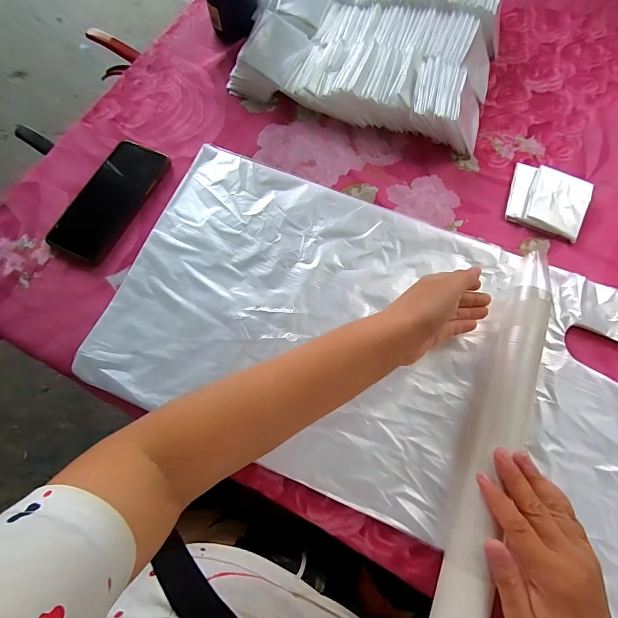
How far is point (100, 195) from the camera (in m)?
0.408
